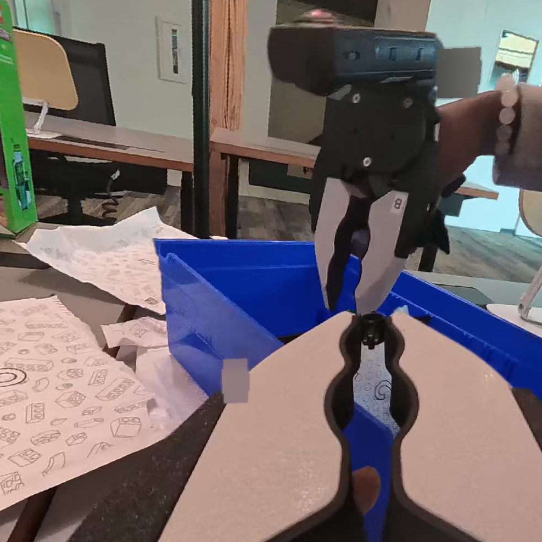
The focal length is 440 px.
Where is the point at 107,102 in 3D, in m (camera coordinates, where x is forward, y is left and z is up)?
(2.773, 0.795, 0.848)

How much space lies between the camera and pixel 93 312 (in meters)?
0.48

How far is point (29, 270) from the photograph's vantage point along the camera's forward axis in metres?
0.57

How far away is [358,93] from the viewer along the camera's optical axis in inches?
11.92

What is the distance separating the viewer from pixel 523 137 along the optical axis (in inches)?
11.83

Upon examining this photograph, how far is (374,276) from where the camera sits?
29.5 cm

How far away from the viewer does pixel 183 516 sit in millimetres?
69

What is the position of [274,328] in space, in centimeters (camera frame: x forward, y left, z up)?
(48.2, -0.8, -6.3)

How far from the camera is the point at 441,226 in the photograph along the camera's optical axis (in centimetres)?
29.6

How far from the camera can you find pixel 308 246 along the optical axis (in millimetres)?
482

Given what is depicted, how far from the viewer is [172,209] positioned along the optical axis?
156.19 inches
